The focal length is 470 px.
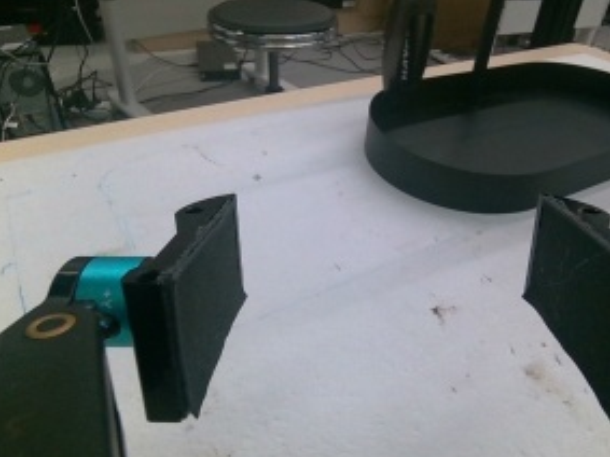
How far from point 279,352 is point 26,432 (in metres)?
0.163

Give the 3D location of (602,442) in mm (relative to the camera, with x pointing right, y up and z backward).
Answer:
(118, -85, -176)

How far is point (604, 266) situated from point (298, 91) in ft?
1.311

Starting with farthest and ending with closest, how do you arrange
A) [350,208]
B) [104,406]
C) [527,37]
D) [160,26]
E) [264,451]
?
[527,37]
[160,26]
[350,208]
[264,451]
[104,406]

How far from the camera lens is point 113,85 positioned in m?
1.880

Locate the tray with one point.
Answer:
[449,167]

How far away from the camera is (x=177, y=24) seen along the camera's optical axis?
1.668m

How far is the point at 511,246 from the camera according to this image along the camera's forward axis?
0.270 meters

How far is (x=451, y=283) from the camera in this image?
0.807 feet

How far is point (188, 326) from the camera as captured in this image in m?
0.083

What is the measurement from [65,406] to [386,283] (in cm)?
20.3

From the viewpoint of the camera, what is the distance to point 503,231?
0.283 metres

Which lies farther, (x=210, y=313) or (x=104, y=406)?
(x=210, y=313)

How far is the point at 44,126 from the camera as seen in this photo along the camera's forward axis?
147.9cm

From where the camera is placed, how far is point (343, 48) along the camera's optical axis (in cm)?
260.6

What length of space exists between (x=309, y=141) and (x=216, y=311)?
0.288 meters

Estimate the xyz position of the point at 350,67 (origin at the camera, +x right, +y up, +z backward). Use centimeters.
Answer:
(23.5, 82.0, -236.4)
